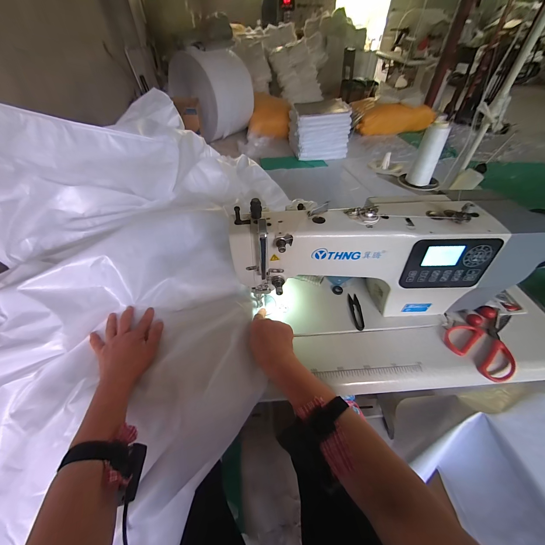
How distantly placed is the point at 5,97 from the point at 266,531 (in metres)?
2.25

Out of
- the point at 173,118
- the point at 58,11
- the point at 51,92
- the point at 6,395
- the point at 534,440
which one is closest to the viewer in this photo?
the point at 6,395

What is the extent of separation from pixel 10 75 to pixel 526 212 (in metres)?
2.15

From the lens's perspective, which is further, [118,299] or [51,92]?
[51,92]

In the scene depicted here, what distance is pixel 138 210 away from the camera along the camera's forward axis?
33.24 inches

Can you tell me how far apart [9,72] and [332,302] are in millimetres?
1941

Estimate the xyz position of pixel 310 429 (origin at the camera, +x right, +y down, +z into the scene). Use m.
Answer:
(0.055, 0.226, 0.354)

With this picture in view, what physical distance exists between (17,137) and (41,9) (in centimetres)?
180.5

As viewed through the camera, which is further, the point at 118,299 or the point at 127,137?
the point at 127,137

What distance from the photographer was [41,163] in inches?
25.47

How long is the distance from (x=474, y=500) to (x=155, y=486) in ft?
2.88

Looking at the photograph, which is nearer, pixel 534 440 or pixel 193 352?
pixel 193 352

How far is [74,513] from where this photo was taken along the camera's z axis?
270 millimetres

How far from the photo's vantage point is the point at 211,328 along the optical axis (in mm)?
507

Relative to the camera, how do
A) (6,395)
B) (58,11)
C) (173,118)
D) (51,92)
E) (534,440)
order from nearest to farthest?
(6,395)
(534,440)
(173,118)
(51,92)
(58,11)

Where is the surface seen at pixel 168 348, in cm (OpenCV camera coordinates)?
(-20.6, 15.0, 48.4)

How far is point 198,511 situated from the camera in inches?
18.36

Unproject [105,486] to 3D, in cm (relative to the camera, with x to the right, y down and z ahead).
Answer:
(-20.6, 26.3, 30.2)

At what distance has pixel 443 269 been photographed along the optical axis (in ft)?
1.44

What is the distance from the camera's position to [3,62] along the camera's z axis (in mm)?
1215

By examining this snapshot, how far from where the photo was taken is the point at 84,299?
49.5 centimetres

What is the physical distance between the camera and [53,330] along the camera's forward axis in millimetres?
458

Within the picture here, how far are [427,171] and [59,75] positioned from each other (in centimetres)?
228.4
